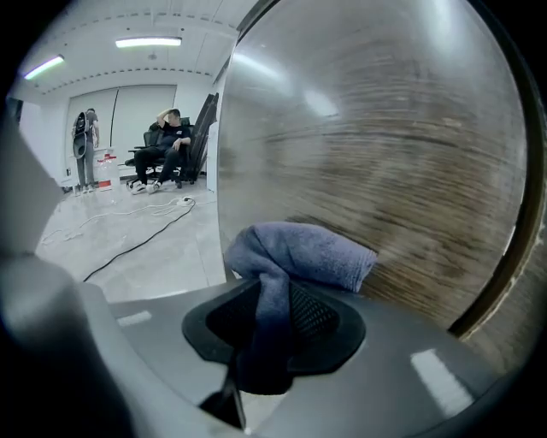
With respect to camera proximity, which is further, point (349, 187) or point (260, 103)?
point (260, 103)

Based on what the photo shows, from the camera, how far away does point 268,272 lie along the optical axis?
0.101 m

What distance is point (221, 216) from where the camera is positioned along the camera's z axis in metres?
0.267

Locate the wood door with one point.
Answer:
[402,155]

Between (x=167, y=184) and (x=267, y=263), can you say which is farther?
(x=167, y=184)

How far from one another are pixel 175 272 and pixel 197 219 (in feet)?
1.481

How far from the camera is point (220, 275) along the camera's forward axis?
1.324 ft

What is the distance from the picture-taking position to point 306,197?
0.278 feet

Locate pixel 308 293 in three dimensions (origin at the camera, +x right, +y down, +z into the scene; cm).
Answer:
(2.0, 5.1, 7.7)

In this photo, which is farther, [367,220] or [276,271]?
[276,271]

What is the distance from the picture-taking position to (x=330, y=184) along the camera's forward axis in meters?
0.070

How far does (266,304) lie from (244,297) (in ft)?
0.090

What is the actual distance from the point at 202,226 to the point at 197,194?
0.795 metres

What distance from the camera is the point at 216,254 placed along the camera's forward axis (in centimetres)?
49.3

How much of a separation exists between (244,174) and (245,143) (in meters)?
0.040

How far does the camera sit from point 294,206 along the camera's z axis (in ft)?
0.316

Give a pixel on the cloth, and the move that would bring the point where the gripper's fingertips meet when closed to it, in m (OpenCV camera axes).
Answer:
(295,252), offset (0.020, -0.025, -0.008)

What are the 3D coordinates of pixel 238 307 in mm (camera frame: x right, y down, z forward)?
(-25, 58, 70)

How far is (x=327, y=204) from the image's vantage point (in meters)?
0.073
